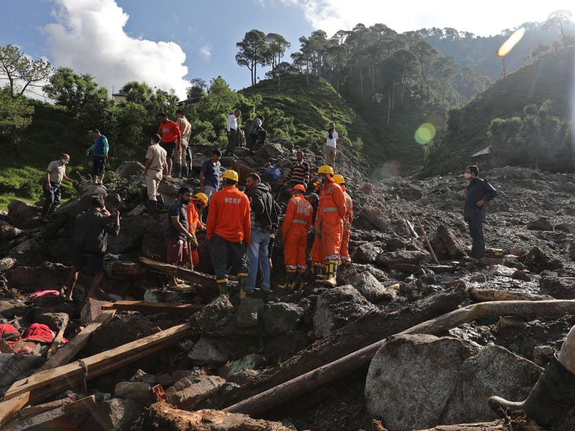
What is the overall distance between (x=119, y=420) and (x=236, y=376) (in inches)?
40.7

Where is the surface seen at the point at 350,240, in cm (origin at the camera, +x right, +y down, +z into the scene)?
(153, 59, 904)

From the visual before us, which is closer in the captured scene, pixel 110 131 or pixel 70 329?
pixel 70 329

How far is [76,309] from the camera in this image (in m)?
6.91

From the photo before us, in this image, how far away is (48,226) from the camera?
35.2 ft

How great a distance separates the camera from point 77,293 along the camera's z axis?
776 centimetres

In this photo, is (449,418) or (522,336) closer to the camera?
(449,418)

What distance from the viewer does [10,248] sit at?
10.1 m

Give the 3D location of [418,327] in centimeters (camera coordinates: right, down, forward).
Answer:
(129, 109, 364)

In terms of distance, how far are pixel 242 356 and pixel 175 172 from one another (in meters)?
9.89

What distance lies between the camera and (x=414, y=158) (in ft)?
180

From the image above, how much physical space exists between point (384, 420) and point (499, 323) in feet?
5.40

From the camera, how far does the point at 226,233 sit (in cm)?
643

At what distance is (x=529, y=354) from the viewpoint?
323cm

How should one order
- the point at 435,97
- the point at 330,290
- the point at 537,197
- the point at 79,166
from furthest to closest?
the point at 435,97, the point at 79,166, the point at 537,197, the point at 330,290

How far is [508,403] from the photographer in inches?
84.1

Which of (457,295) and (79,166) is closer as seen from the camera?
(457,295)

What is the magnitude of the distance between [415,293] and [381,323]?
1.51 meters

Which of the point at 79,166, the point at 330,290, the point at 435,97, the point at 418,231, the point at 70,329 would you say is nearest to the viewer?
the point at 330,290

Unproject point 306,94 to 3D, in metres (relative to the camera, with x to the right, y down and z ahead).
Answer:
(3.38, -19.76, 63.08)

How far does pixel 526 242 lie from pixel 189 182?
10.1 meters

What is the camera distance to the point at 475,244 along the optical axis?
7946 millimetres

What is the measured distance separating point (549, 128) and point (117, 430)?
113ft
